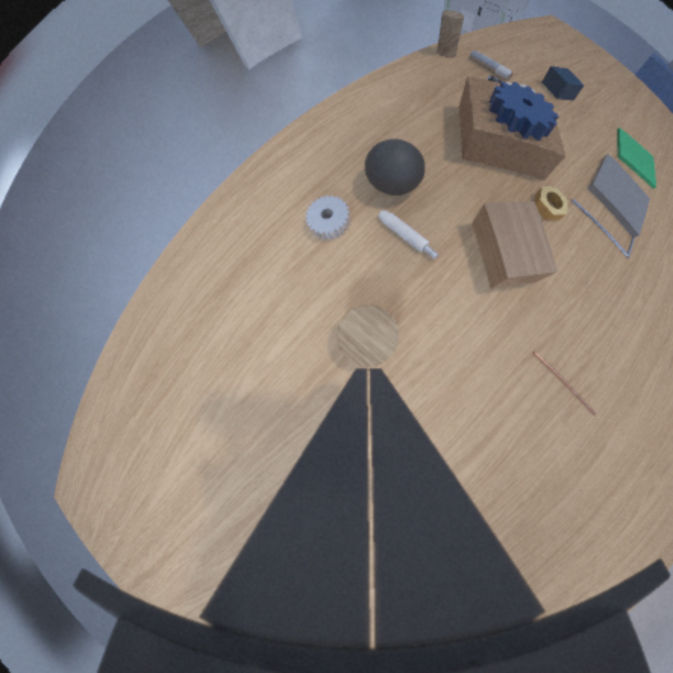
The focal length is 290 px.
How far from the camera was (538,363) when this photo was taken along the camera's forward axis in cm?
17.5

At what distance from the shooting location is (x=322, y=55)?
0.915 m

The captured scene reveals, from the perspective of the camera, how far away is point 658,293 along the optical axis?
15.4 centimetres

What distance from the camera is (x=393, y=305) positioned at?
7.70 inches

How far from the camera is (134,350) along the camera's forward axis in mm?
231

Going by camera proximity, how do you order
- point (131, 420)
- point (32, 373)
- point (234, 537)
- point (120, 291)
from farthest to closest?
point (32, 373)
point (120, 291)
point (131, 420)
point (234, 537)

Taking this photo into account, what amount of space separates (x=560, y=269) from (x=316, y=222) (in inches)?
7.45

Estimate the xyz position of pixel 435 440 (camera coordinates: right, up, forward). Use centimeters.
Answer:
(6.8, -7.2, 18.5)

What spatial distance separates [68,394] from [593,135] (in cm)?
189.9

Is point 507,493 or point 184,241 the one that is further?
point 184,241

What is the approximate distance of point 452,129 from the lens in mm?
197

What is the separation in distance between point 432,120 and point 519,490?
31.8cm

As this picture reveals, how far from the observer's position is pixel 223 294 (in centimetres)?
21.7

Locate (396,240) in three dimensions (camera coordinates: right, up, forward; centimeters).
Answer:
(4.2, 6.9, 19.8)

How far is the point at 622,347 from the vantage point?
0.161 m

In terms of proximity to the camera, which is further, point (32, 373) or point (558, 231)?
point (32, 373)

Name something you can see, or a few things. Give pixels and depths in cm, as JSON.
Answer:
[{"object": "block", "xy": [513, 243], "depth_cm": 15.4}, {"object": "plug", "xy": [406, 234], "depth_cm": 18.8}, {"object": "nut", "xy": [555, 202], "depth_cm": 17.5}, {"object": "box", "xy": [500, 141], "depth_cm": 15.7}, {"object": "ball", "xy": [394, 167], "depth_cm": 16.3}, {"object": "gear", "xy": [326, 211], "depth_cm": 19.8}]

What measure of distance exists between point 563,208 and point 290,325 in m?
0.233
